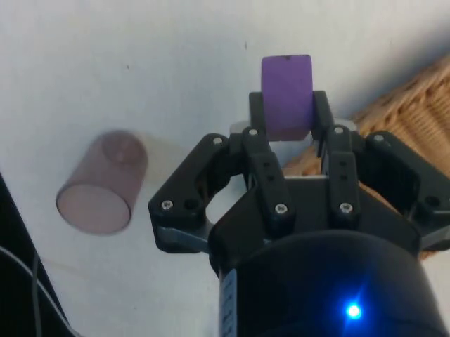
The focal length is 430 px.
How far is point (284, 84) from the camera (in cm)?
21.4
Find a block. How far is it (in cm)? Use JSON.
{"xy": [287, 96], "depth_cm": 21.3}
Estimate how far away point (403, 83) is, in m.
0.395
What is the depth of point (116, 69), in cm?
41.0
